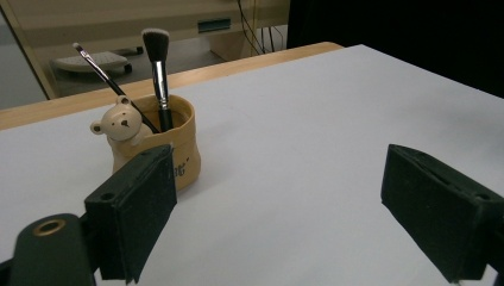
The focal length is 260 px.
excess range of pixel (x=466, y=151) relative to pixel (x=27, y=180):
3.1 in.
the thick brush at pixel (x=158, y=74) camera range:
9.7 in.
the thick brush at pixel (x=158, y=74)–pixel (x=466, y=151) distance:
15.6 in.
